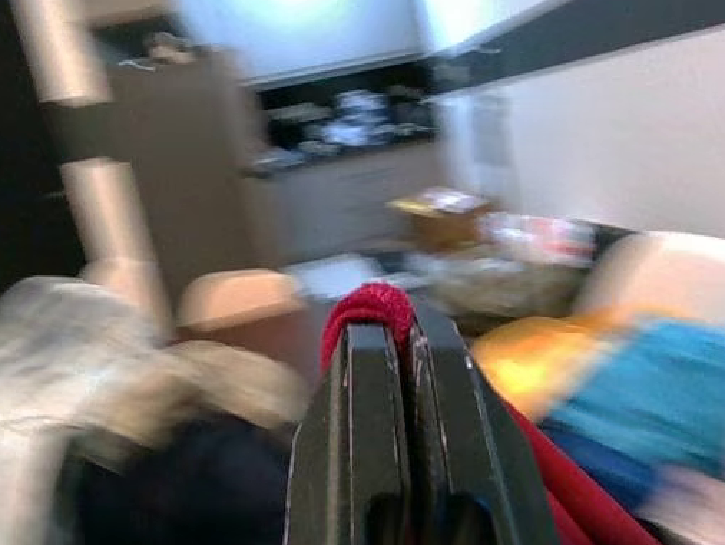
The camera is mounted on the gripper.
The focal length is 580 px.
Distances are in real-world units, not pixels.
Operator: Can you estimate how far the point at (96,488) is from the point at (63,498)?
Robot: 19mm
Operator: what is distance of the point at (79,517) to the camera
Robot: 350mm
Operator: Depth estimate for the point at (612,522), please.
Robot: 97mm
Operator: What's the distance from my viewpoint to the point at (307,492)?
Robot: 74mm
